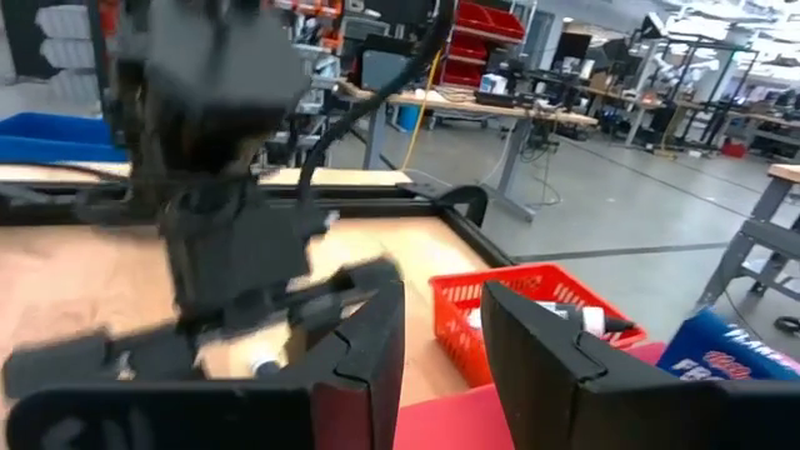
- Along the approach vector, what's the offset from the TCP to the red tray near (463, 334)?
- 0.166 m.
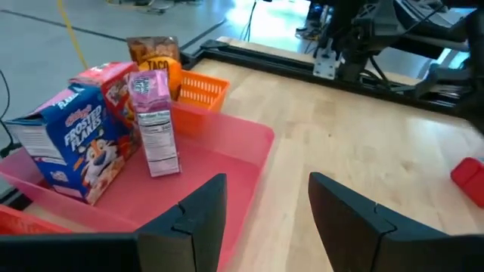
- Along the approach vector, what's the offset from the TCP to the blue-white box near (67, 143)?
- 0.120 m.
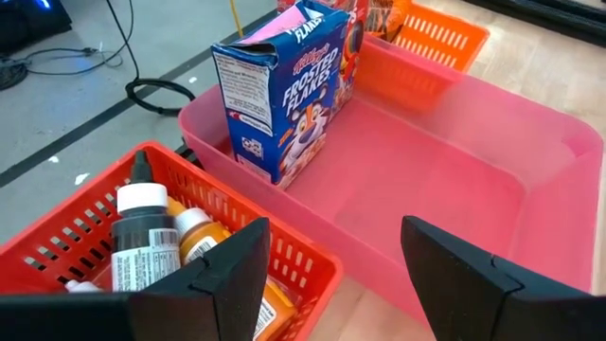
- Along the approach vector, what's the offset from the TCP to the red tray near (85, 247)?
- 0.065 m.
